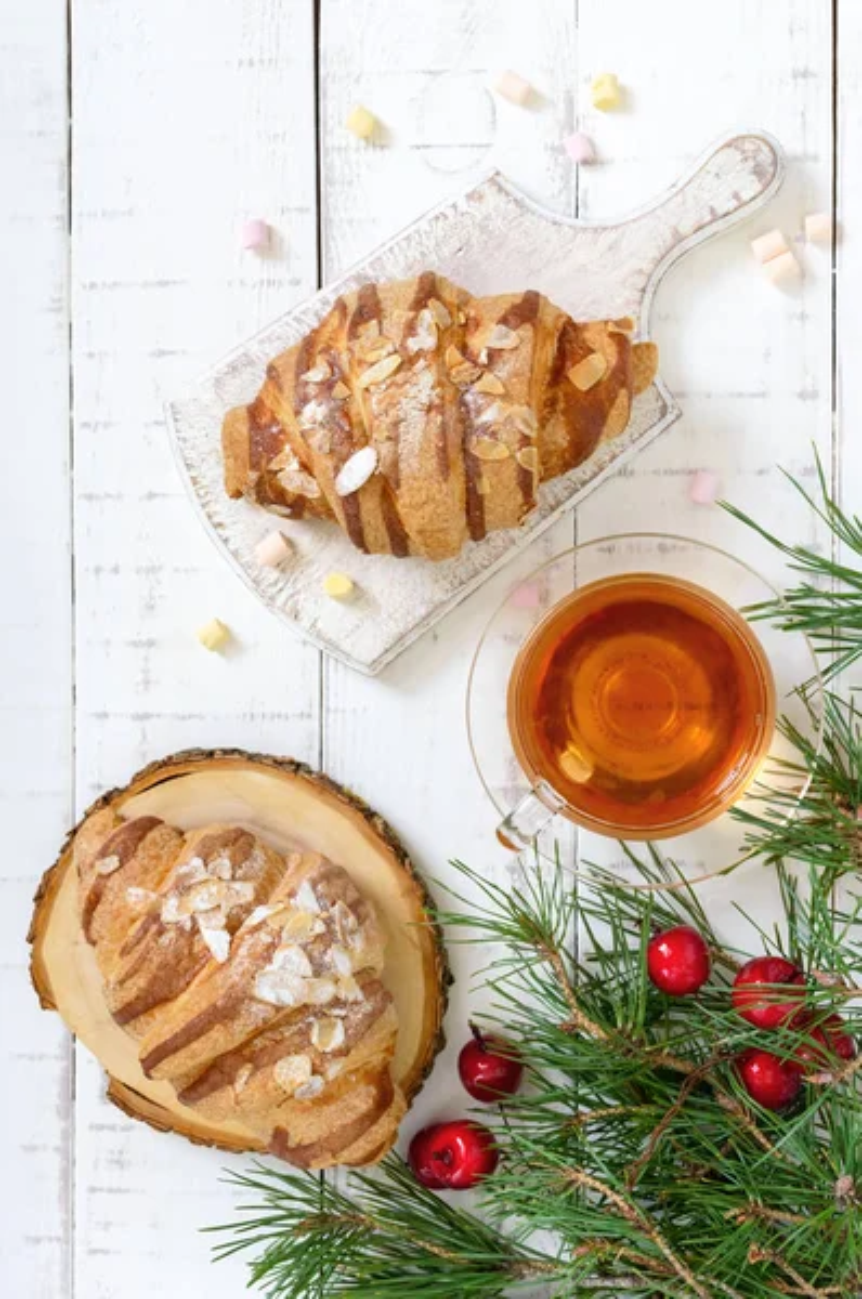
How broad is the cup of amber tea at 637,709?
[1] 993 mm [2] 465 mm [3] 102 mm [4] 218 mm
=> [3]
Judging by the image, how wide do you think the braided almond pastry at 432,414 is?
[1] 102 mm [2] 158 mm
=> [1]
How much does the braided almond pastry at 432,414 measure along its longest side?
[1] 99 mm [2] 163 mm
=> [2]
